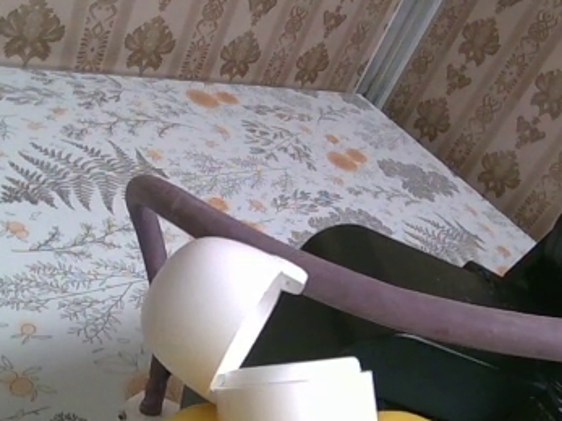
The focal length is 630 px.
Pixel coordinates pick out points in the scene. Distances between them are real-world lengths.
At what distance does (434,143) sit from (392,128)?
0.10 meters

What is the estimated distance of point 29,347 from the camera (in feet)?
1.22

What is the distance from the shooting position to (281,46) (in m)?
0.88

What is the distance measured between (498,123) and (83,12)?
1.910ft

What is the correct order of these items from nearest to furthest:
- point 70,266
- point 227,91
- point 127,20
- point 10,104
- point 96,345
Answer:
1. point 96,345
2. point 70,266
3. point 10,104
4. point 127,20
5. point 227,91

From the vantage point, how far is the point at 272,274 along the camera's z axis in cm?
8.2

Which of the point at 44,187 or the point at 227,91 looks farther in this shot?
the point at 227,91

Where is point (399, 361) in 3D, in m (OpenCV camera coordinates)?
(0.023, 0.030, 0.123)

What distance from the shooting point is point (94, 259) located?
0.45m

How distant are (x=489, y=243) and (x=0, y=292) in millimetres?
556

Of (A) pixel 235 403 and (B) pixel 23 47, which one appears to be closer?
(A) pixel 235 403

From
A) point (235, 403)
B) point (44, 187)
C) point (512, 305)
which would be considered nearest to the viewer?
point (235, 403)

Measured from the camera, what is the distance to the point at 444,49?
96.5 cm

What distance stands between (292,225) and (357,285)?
0.49 metres

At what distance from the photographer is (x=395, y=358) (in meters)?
0.12

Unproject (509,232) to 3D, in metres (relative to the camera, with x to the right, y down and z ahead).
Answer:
(0.295, 0.028, 0.807)

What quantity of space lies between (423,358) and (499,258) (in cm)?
65.0

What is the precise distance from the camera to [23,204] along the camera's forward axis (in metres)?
0.47

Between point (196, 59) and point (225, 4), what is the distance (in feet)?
0.26

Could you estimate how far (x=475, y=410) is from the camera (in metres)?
0.14

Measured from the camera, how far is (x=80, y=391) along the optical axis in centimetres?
36.1

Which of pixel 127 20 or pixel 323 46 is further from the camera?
pixel 323 46

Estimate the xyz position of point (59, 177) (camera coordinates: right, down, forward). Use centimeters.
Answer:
(-17.8, -2.7, 51.1)
